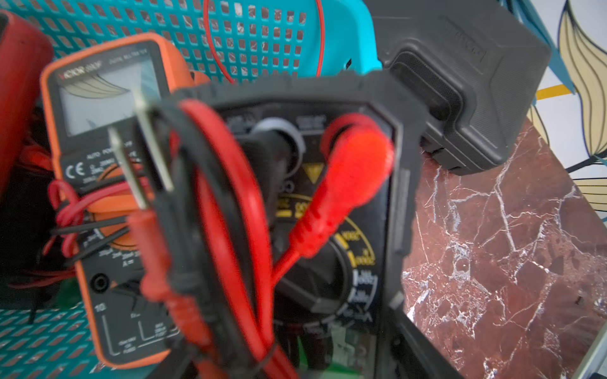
**Question:** Where do I need to move, side to side and up and down, to be pointing at the basket near x=348, y=42?
**Answer:** right 0.039 m, up 0.110 m

**Question:** Where do I need to move, side to side and up and down, to be pointing at the orange rectangular multimeter near x=99, y=158?
**Answer:** left 0.113 m, up 0.049 m

**Question:** How far forward along the approach axis does the basket near x=348, y=42 sit relative to the gripper's fingertips?
**Answer:** approximately 0.153 m

**Question:** Still short of the orange rectangular multimeter near x=99, y=158 after the jaws advance 0.03 m straight ahead? (Y/N)
**Answer:** Y

